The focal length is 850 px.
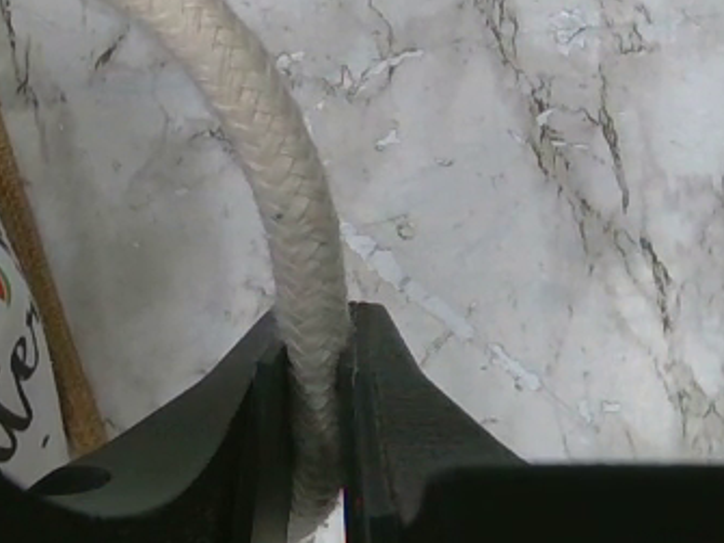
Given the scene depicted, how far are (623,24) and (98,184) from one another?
18.0 centimetres

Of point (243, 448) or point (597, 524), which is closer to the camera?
point (597, 524)

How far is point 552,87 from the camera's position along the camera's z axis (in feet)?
0.89

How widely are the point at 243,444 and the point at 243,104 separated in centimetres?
4.3

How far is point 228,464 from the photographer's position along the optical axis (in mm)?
83

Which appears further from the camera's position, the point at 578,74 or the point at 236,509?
the point at 578,74

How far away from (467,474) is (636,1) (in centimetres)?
26.6

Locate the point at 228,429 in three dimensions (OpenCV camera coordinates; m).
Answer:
(-0.014, 0.016, 0.090)

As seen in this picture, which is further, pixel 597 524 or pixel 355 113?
pixel 355 113

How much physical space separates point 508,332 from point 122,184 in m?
0.14

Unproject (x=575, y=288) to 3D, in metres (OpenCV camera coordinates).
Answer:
(0.068, 0.005, 0.272)

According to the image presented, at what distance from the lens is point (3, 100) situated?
283mm

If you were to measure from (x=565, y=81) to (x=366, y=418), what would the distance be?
203 millimetres

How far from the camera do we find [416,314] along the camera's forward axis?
0.904 ft

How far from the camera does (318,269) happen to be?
114mm

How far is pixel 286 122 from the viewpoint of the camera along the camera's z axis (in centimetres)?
10.9

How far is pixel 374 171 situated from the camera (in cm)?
27.5

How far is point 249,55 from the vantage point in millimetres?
106

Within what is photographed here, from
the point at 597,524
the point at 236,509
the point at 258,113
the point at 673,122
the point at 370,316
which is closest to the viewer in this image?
the point at 597,524

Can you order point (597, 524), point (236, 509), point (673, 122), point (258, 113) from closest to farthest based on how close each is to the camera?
point (597, 524) → point (236, 509) → point (258, 113) → point (673, 122)

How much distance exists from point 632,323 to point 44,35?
0.22 m

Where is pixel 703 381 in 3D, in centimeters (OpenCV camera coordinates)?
(10.8, 3.5, 27.0)

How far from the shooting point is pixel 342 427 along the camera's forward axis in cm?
11.8
